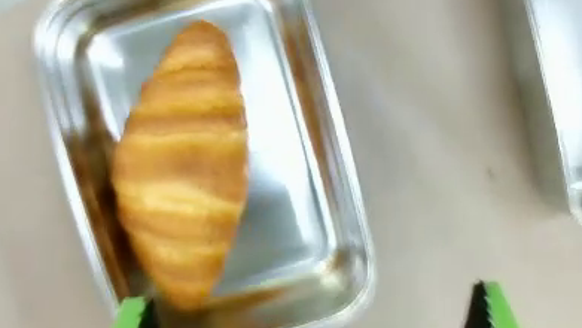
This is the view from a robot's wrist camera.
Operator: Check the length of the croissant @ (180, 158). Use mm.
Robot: 148
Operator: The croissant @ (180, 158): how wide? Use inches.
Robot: 2.6
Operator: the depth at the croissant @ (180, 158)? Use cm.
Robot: 24.6
